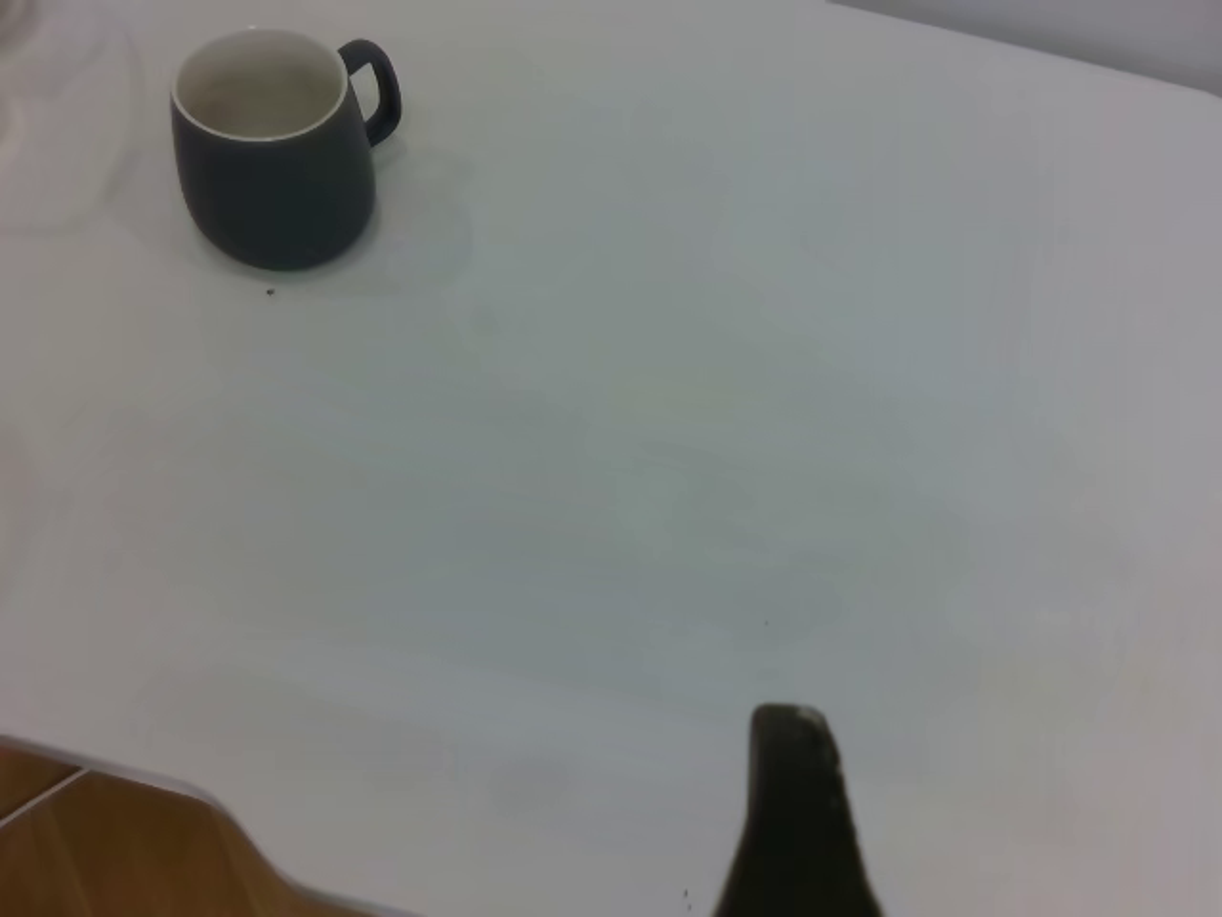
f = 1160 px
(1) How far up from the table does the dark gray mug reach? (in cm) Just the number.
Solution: 8.6
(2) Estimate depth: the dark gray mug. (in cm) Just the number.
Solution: 52.6
